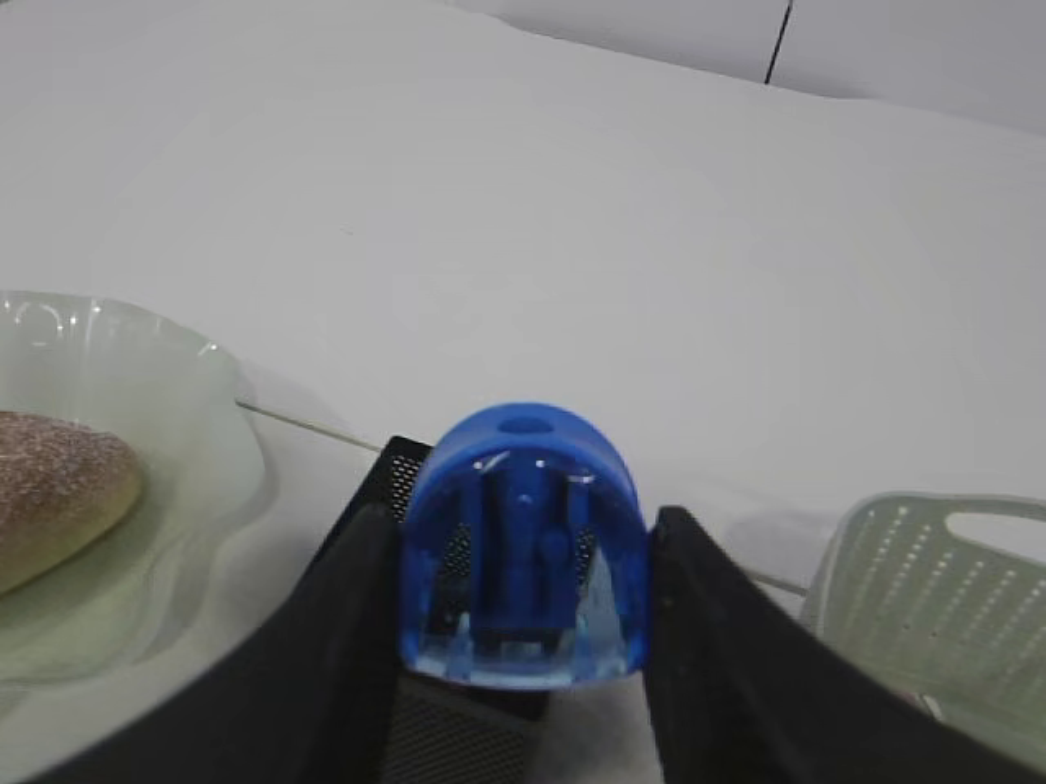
**Question:** open gripper how much for the blue pencil sharpener? A rough figure will do.
**Answer:** 33 millimeters

